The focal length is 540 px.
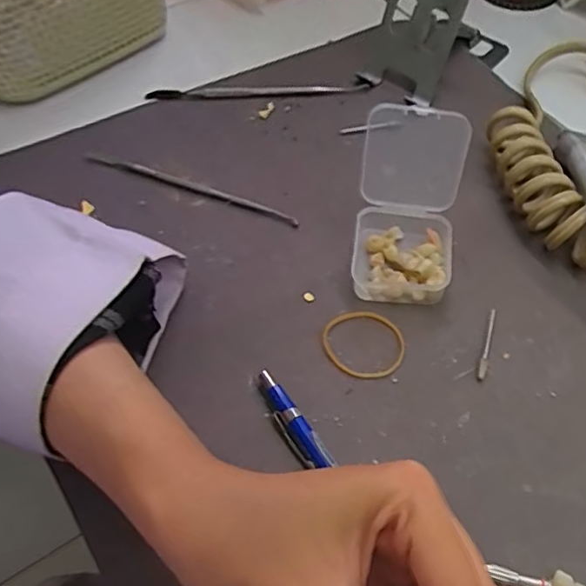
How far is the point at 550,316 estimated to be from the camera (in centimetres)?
29.5

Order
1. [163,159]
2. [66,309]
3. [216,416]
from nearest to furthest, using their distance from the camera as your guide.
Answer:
[66,309]
[216,416]
[163,159]

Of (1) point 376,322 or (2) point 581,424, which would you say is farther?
(1) point 376,322

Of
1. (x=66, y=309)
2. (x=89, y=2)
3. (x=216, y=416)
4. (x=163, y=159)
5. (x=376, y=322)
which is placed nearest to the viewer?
(x=66, y=309)

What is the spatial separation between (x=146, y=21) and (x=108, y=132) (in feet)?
0.34

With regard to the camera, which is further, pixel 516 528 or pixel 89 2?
pixel 89 2

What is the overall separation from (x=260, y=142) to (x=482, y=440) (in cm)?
25.7

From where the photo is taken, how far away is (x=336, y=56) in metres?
0.48

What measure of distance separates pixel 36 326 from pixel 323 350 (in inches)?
5.13

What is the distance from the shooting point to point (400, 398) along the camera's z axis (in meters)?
0.27

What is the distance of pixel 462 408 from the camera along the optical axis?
26.4 centimetres

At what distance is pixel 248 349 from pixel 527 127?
0.22 metres

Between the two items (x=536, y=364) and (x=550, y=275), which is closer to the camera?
(x=536, y=364)

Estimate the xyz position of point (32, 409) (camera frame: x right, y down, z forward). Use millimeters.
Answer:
(-96, 47, 221)

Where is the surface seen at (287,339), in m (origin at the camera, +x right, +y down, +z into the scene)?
(-0.001, 0.028, 0.302)

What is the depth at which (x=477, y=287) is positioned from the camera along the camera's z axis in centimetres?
30.6

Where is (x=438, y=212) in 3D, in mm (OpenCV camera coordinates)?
(87, -45, 323)

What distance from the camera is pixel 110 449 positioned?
0.641ft

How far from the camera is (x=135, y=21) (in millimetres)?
469

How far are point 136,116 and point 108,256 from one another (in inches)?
7.95

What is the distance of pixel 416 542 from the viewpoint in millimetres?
141

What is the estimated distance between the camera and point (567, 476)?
9.16 inches

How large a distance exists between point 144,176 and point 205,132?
61 millimetres
